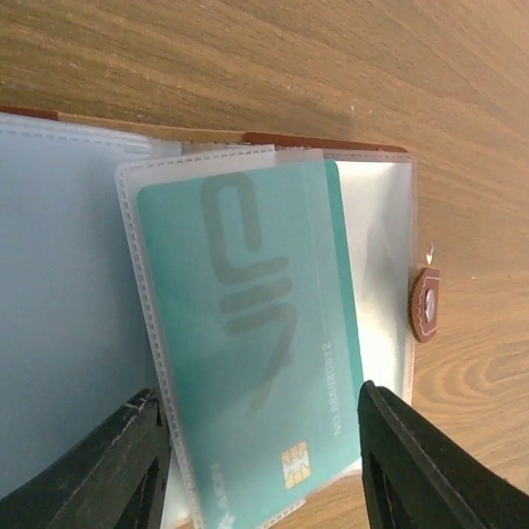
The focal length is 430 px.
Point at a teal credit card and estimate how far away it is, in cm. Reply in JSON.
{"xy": [247, 247], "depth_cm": 10.1}
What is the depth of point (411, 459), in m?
0.064
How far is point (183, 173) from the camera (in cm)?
9.1
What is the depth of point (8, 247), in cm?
8.2
